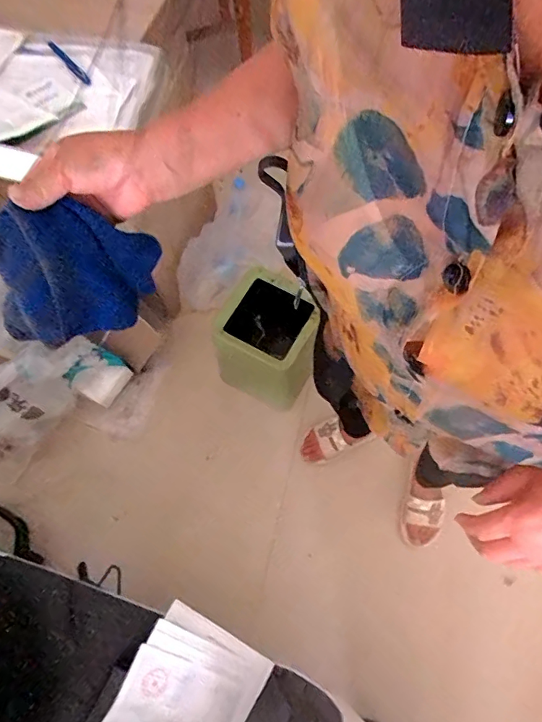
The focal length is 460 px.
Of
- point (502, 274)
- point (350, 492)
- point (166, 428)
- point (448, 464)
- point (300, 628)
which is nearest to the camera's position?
point (502, 274)

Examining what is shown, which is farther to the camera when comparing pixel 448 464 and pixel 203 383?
pixel 203 383

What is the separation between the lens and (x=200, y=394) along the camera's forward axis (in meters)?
1.350

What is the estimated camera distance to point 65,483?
123.4cm

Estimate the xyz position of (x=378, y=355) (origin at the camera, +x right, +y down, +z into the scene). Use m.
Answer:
(0.077, -0.004, 0.328)

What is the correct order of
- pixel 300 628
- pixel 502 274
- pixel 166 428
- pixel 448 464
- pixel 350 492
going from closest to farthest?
1. pixel 502 274
2. pixel 448 464
3. pixel 300 628
4. pixel 350 492
5. pixel 166 428

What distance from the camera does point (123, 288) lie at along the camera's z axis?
0.451 metres

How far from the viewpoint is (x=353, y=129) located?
0.231m

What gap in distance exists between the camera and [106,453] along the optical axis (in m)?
1.280

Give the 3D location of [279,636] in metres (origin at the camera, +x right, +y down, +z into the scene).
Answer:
(0.019, 0.629, 1.049)

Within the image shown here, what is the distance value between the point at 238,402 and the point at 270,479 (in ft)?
0.798

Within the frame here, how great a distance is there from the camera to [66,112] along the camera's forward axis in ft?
2.307

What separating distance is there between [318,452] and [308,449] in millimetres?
29

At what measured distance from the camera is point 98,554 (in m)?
1.189

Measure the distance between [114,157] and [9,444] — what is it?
106.7 centimetres

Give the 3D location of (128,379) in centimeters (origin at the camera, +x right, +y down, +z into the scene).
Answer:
(-41.1, 5.4, 132.5)

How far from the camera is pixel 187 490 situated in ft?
4.151

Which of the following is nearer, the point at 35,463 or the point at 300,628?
the point at 300,628

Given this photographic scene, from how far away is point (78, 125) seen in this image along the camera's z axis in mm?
691

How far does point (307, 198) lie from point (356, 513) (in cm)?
105.4

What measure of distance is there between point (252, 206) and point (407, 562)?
1.023 meters

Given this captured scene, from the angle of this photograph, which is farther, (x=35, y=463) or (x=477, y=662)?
(x=35, y=463)

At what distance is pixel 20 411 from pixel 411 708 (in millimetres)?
1173
